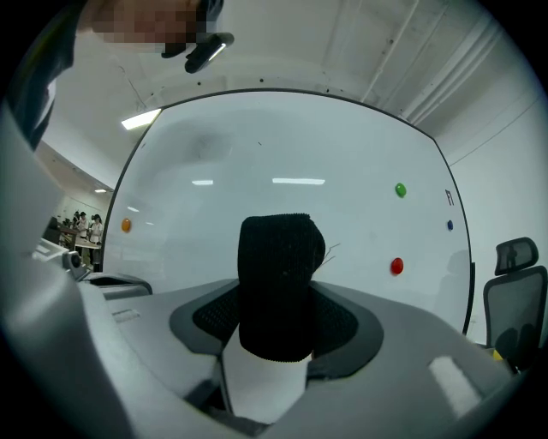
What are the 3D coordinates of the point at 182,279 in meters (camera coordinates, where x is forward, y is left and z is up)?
(0.175, 0.153, -0.105)

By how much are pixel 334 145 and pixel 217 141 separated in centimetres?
26.5

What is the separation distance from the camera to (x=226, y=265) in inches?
7.25

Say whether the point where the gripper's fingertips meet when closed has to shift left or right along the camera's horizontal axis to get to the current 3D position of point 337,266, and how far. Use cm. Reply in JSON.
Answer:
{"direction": "right", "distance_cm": 10.6}

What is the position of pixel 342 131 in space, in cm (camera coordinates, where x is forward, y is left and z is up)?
(26.9, -17.1, 21.5)

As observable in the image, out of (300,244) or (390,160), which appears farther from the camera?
(390,160)

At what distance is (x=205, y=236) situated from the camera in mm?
197

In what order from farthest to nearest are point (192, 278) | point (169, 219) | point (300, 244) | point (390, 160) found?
point (390, 160) → point (169, 219) → point (192, 278) → point (300, 244)

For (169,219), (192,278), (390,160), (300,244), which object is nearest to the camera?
(300,244)

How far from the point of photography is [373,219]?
206 millimetres

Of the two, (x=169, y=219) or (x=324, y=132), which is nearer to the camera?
(x=169, y=219)

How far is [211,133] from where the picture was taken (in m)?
0.26

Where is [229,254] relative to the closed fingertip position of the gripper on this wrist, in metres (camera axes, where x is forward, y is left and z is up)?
(0.083, 0.063, -0.005)

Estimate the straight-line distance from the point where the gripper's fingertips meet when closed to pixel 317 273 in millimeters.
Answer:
108

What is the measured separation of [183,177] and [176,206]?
6.2cm

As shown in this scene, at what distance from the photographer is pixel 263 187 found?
22.1cm

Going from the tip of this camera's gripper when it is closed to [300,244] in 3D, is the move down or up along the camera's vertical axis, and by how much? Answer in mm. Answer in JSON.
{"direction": "up", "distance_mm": 34}

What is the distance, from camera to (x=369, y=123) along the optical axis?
0.29 meters

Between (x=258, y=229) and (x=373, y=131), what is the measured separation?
43.4 cm

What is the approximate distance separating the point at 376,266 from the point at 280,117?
1.255ft

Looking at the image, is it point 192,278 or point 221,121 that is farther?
point 221,121

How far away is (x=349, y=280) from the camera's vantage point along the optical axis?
0.18 metres

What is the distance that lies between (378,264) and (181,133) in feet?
1.78

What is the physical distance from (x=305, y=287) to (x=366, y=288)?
0.18 metres

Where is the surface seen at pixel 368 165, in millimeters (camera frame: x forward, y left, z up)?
(241, -209, 116)

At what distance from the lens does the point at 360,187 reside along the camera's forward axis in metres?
0.22

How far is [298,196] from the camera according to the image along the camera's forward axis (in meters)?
0.22
